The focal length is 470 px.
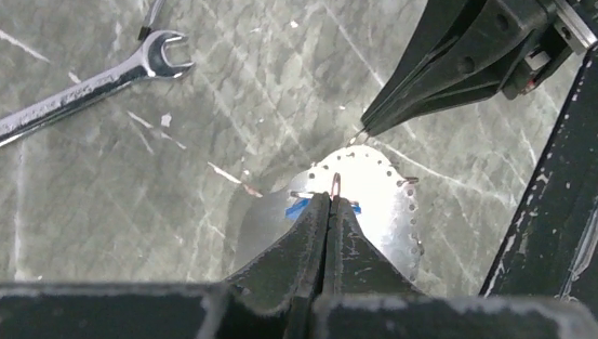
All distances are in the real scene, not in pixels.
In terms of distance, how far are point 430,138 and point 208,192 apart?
0.548 feet

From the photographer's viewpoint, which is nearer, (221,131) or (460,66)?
(460,66)

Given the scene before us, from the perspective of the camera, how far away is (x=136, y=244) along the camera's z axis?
11.72 inches

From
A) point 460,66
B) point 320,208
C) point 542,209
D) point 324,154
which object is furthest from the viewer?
point 542,209

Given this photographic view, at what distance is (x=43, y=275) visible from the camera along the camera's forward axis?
286 millimetres

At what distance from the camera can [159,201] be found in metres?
0.303

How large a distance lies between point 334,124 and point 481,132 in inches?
4.80

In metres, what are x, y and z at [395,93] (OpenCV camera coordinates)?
(0.053, -0.041, 0.249)

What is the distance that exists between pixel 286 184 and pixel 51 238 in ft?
0.462

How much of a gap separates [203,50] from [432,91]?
161 millimetres

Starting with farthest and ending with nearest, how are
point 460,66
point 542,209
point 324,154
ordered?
1. point 542,209
2. point 324,154
3. point 460,66

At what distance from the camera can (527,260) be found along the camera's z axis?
352 millimetres

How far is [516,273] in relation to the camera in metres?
0.349

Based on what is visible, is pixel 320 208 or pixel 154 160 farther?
pixel 154 160

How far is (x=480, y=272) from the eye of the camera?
34.4 cm

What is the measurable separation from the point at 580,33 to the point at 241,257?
9.04 inches

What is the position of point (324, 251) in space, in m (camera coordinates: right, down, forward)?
(0.006, 0.017, 0.099)

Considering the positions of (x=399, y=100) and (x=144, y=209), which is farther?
(x=144, y=209)

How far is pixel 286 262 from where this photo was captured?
0.092 metres

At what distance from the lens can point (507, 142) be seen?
14.21 inches

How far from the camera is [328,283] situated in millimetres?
82

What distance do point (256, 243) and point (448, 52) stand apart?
16.9cm

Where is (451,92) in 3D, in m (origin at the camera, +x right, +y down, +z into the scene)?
(0.085, -0.043, 0.250)
